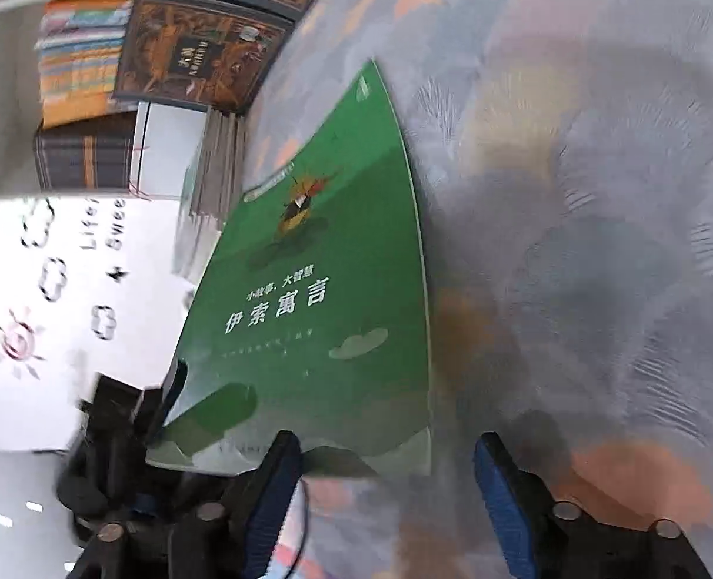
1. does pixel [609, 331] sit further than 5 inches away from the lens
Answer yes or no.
no
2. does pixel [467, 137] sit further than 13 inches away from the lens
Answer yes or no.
no
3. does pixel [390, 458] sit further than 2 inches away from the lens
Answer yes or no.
yes
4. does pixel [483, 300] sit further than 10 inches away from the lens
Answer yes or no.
no
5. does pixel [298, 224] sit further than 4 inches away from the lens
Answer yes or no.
yes
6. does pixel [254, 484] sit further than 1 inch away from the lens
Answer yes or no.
yes
